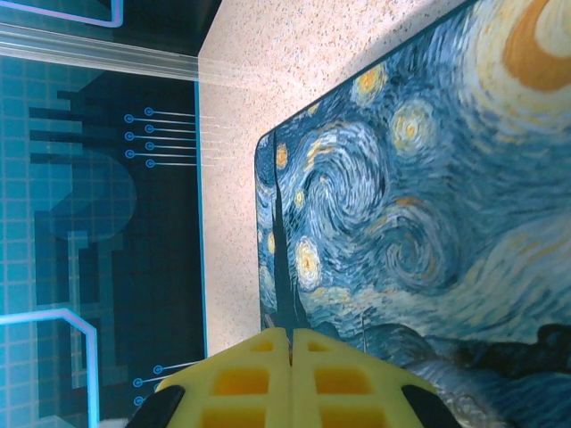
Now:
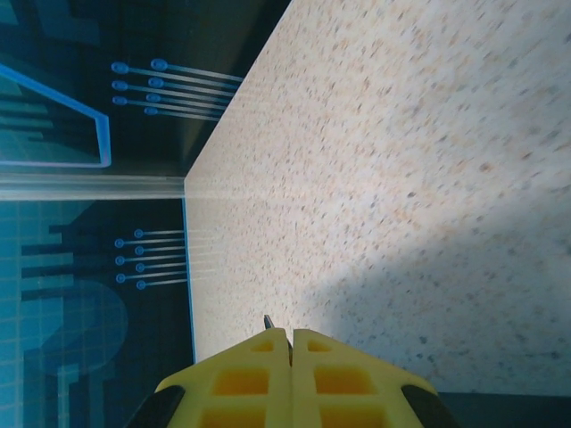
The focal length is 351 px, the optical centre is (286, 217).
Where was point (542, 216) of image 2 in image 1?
out of view
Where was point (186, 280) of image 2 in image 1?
[195, 164]
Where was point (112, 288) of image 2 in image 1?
[122, 163]
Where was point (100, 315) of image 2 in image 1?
[109, 187]
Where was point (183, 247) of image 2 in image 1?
[194, 132]
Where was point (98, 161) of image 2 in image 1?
[109, 18]
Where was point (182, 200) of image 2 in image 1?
[195, 83]
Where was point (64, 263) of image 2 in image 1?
[73, 131]
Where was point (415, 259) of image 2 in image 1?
out of view
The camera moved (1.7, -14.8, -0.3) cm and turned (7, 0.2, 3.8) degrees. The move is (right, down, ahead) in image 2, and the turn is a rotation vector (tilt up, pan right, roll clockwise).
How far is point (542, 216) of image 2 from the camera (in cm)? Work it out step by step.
In image 1: out of view, so can't triangulate
Depth ≈ 11.8 cm
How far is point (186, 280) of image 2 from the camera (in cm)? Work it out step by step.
In image 1: (195, 164)
Lens distortion: small
Without the rotation = (195, 164) rotated by (-7, -0.2, -3.8) degrees = (193, 213)
Disparity in y = 213 − 280 = -67 px
Pixels from centre = 213 − 217 = -4 px
Depth = (focal length × move down − pixels from centre × move ahead) ÷ disparity = (351 × (-14.8) − (-4) × (-0.3)) ÷ (-67) = (-5194.8 − 1.2) ÷ (-67) = -5196 ÷ (-67) = 77.6 cm
